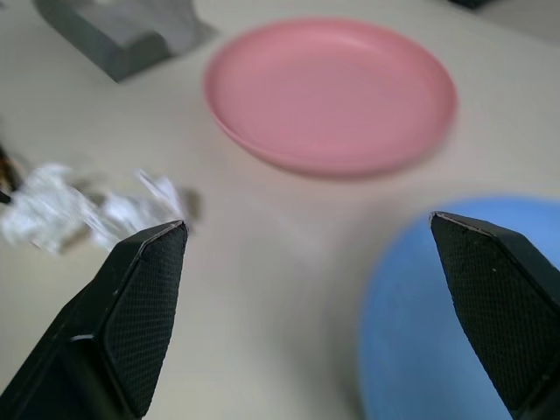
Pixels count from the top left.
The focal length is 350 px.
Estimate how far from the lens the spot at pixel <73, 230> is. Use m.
Roughly 0.198m
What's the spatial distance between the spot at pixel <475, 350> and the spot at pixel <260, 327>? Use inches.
Roughly 4.6in
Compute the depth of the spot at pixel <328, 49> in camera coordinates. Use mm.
Roughly 344mm
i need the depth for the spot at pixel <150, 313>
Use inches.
Roughly 2.9in
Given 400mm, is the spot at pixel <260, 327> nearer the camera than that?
Yes
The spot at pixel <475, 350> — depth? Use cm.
Roughly 8.0cm
